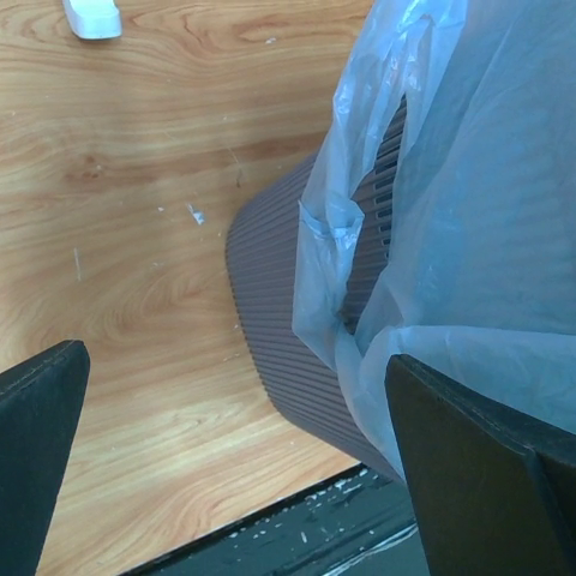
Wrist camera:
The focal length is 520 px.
Prompt: Tell the distance of the fingers tips to the trash bag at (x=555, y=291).
Response: ~8.9 cm

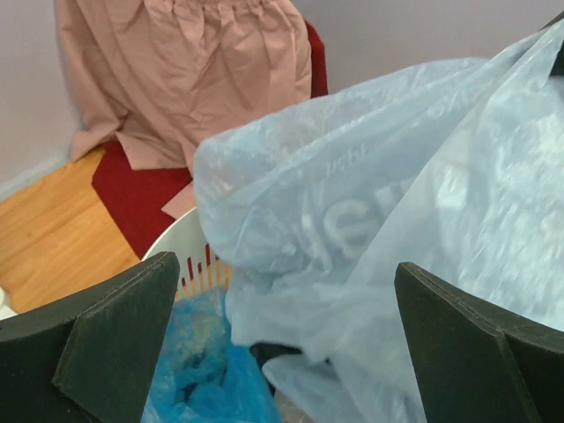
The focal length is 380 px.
Prompt: Tell the distance of the fingers tips to the white slotted basket at (x=204, y=270).
Response: ~32.8 cm

